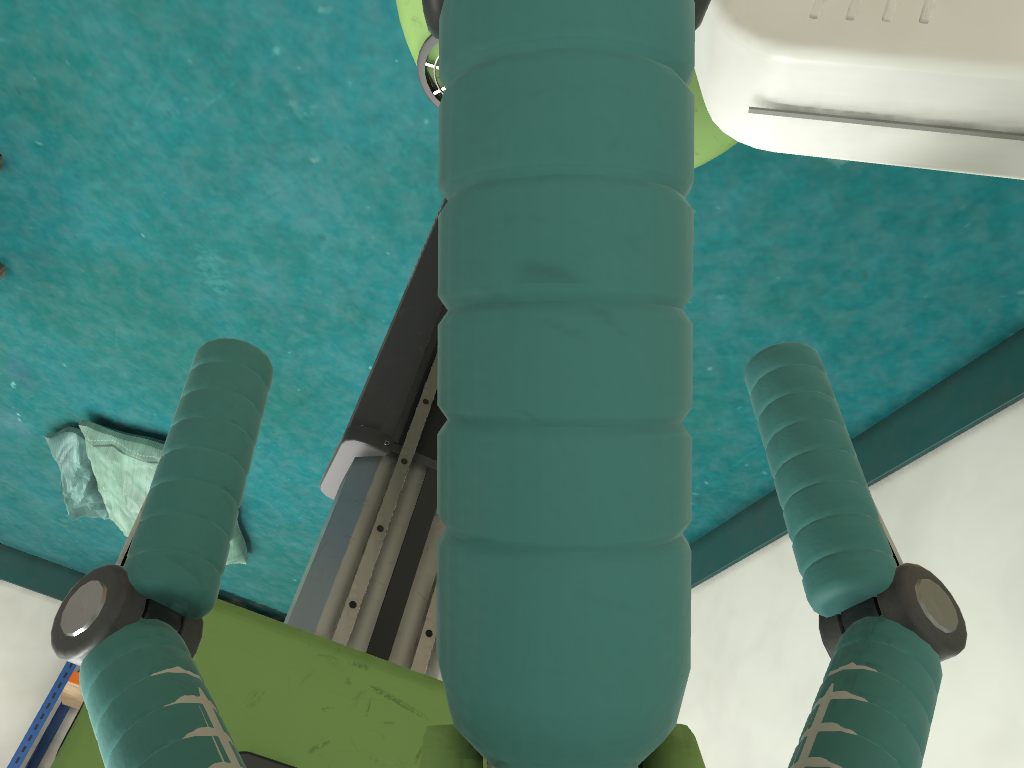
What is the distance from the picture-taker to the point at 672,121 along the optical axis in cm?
4.0

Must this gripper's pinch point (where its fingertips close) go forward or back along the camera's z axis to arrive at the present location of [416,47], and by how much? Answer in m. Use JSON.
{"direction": "forward", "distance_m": 0.945}

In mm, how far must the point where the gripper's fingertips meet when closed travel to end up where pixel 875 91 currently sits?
69

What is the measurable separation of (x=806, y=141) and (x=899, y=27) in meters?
0.023

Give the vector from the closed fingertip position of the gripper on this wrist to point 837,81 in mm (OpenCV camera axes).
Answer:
(56, -29, 12)

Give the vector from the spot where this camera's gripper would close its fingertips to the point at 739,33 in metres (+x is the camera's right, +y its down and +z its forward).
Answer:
(0.040, -0.038, 0.015)

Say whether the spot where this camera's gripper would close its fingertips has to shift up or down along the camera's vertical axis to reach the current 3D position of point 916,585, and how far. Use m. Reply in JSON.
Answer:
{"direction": "down", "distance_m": 0.053}

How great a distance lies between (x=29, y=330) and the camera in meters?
2.230

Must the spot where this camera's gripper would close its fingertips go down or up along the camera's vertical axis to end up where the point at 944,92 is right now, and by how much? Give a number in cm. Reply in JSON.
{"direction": "up", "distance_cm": 2.6}

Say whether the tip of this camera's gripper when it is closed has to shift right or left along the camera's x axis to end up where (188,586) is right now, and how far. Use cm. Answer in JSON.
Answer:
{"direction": "left", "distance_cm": 4.6}

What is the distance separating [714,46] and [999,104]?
49 millimetres

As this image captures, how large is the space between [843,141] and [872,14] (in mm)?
21

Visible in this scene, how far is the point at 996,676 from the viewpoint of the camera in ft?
4.167

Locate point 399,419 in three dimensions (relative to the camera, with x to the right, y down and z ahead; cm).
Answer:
(-9.0, 2.8, 65.4)

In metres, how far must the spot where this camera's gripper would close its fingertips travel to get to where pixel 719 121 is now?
0.058

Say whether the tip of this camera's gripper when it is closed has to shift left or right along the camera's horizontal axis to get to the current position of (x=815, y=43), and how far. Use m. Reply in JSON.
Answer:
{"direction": "right", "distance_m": 0.051}

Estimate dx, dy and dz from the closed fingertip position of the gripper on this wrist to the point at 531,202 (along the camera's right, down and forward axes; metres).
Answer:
(0.000, 0.015, -0.090)

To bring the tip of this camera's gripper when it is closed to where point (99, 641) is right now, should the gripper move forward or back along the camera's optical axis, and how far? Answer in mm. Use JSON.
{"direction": "back", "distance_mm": 19}

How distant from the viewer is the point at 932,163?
0.150m

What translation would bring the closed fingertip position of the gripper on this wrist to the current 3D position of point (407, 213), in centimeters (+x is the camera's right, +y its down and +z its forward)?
(-20.7, -31.3, 148.5)
